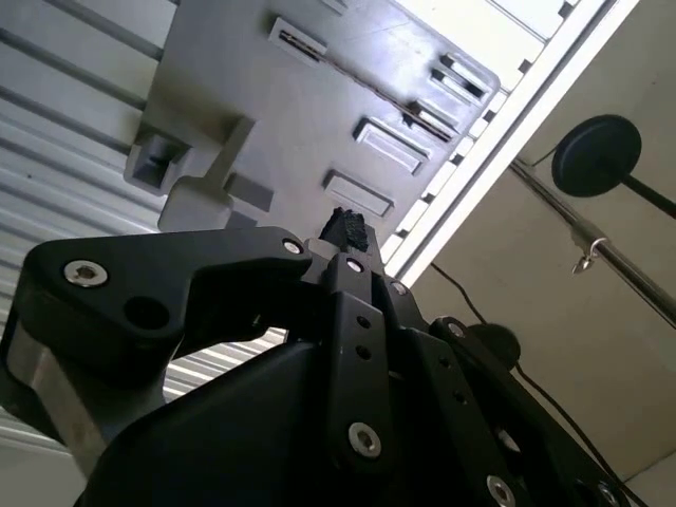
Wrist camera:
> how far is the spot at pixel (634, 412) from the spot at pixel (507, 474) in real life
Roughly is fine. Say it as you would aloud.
Two hundred thirty centimetres
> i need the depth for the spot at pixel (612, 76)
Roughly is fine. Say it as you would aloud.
One hundred four centimetres
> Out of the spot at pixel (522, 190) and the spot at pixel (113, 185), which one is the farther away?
The spot at pixel (522, 190)
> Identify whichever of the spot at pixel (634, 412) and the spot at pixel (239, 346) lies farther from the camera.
The spot at pixel (634, 412)
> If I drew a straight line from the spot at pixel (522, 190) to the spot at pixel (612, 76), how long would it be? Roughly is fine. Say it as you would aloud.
Thirty-five centimetres
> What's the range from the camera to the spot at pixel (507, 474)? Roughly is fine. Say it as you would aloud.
Seven centimetres
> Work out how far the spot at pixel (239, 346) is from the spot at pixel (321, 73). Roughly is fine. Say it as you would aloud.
Twenty-nine centimetres
